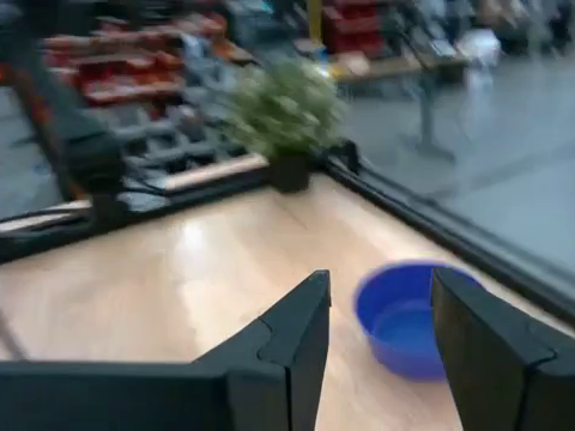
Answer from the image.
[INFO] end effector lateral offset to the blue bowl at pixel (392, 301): right 4.2 cm
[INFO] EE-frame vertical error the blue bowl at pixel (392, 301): down 16.4 cm
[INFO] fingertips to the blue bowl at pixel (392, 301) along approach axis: 24.2 cm
